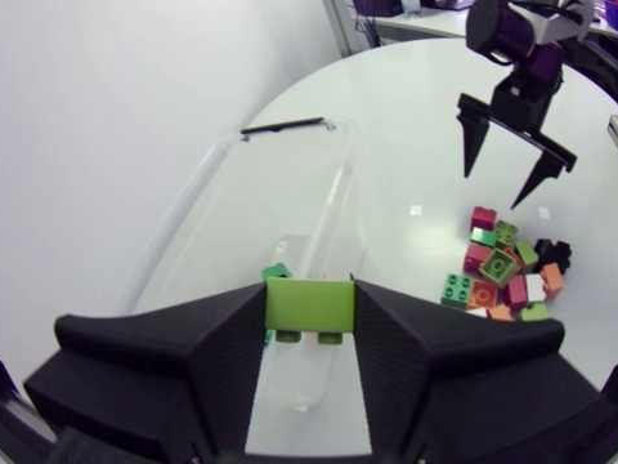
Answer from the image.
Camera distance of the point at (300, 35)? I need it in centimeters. 97.4
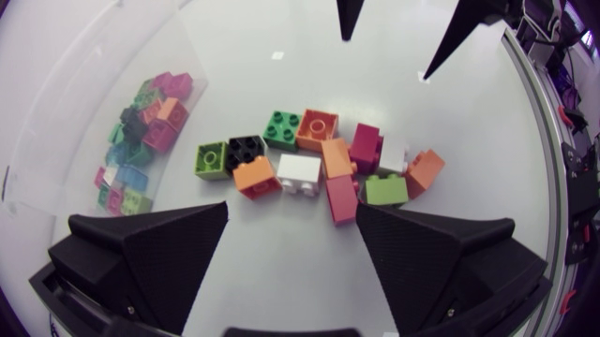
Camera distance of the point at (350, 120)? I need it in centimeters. 20.8
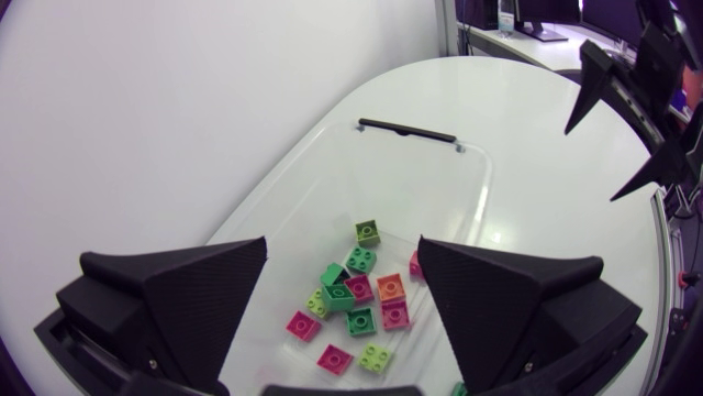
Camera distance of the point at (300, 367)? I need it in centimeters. 25.1
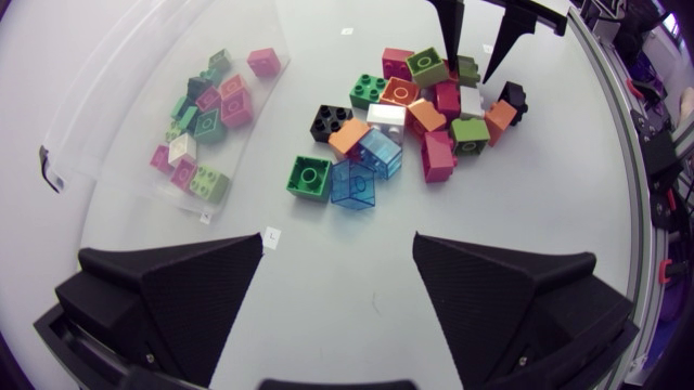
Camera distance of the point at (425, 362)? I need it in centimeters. 14.6
